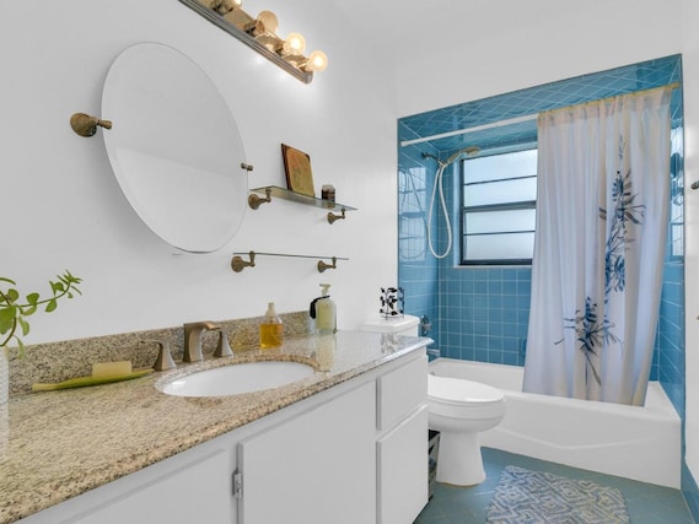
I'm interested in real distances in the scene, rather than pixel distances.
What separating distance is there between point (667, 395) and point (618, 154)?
4.65 ft

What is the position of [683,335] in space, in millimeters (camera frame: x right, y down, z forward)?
(1575, 347, 1780)

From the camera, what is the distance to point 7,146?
0.89m

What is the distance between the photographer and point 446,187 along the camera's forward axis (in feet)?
11.0

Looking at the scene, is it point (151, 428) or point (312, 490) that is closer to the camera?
point (151, 428)

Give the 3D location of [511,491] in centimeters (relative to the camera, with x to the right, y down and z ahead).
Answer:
(79, 112, 185)

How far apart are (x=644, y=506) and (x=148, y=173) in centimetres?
246

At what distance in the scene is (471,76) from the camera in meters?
2.41

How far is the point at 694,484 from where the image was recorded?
1.62m

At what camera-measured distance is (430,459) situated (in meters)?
1.85

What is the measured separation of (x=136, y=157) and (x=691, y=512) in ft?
8.59

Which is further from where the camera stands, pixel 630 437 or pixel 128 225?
pixel 630 437

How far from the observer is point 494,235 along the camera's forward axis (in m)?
3.24

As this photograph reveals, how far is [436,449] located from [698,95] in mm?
1982

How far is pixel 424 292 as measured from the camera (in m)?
3.08

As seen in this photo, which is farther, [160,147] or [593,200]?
[593,200]

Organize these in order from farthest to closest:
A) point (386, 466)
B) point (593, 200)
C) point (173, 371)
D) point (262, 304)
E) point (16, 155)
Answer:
point (593, 200) → point (262, 304) → point (386, 466) → point (173, 371) → point (16, 155)

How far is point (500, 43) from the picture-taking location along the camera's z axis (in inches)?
91.5

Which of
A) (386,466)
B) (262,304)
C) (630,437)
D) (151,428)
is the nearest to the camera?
(151,428)

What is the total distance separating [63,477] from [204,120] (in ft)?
3.77

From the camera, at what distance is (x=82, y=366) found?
0.99 metres

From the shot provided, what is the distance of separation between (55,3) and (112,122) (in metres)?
0.30

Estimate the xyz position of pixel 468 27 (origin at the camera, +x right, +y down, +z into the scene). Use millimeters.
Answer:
(706, -1387, 2247)
